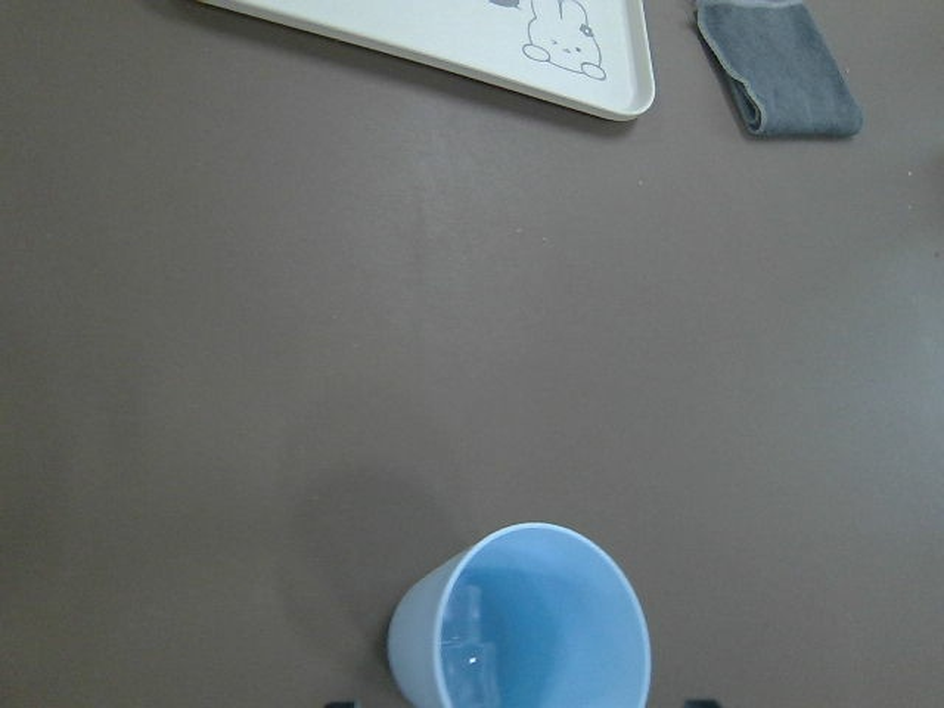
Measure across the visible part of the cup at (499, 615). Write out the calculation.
Actual span ≈ 9.5 cm
Edge pixels: (393, 615), (643, 615)
Span in the image = 643 − 393 = 250 px
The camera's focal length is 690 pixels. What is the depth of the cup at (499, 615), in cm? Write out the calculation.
Distance = focal length × actual span ÷ span in the image = 690 × 9.5 ÷ 250 = 26.2 cm
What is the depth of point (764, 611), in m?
0.329
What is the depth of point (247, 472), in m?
0.281
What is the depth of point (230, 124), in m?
0.339
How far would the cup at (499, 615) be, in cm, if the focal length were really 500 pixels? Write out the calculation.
Distance = focal length × actual span ÷ span in the image = 500 × 9.5 ÷ 250 = 19.0 cm
